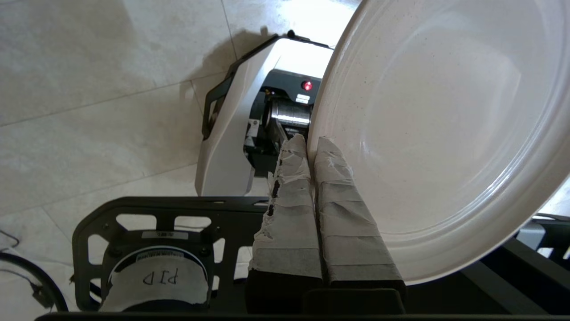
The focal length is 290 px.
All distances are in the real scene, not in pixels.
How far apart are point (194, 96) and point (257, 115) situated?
0.293 metres

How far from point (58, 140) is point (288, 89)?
0.859 meters

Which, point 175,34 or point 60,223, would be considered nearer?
point 175,34

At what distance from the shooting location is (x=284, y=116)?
0.956m

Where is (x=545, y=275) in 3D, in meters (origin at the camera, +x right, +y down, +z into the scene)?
(0.257, 0.110, 0.283)

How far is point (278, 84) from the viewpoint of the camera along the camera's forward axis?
0.874 meters

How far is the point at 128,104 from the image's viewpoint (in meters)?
1.030

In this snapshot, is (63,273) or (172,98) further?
(63,273)

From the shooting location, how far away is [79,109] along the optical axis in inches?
39.60

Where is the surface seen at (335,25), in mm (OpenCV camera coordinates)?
(185, -509, 1055)

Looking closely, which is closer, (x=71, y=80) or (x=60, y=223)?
(x=71, y=80)

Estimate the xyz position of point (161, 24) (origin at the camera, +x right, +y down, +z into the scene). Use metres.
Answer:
(-0.403, -0.457, 0.935)

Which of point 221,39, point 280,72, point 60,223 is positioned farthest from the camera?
point 60,223

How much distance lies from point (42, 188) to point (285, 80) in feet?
3.400

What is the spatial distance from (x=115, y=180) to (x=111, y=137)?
0.189 meters

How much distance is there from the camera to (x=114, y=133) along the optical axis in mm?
1070

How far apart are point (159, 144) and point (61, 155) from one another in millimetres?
351

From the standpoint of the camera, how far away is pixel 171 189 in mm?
1233

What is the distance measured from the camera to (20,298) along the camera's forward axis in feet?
4.311

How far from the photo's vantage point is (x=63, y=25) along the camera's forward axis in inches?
34.73

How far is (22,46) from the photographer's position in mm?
885

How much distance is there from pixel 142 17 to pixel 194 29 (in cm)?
16.0

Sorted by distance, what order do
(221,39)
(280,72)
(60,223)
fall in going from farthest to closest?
(60,223)
(221,39)
(280,72)
